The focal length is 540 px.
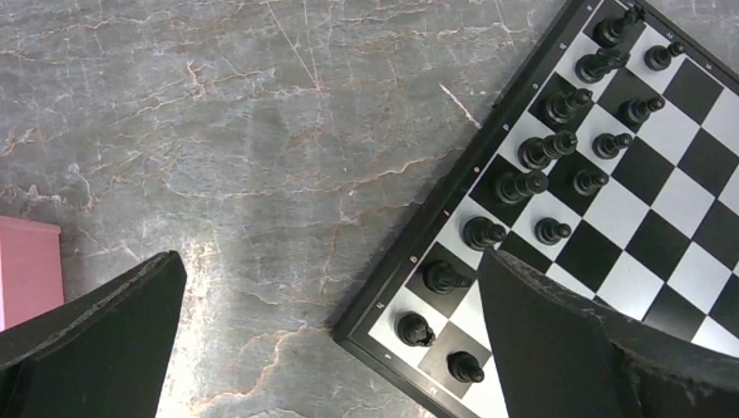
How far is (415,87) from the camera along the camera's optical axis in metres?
0.331

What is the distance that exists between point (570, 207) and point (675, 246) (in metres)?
0.070

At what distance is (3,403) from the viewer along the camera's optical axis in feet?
0.208

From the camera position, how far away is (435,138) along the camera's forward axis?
330mm

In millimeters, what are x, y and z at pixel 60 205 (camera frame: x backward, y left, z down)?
(-291, 172, -2)

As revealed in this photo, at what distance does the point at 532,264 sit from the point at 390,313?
0.087 metres

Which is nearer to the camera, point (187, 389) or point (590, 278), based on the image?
point (187, 389)

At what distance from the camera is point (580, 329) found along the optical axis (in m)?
0.095

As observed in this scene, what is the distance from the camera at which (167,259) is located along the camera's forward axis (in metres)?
0.132

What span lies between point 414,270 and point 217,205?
0.117 m

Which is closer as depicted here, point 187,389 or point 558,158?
point 187,389

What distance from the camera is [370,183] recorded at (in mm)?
321

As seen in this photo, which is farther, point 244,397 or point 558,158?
point 558,158

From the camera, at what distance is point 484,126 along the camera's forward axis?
1.053 ft

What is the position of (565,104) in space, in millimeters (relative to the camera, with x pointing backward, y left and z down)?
(-324, -114, -61)

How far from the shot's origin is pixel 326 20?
325 mm

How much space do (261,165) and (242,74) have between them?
0.180 feet
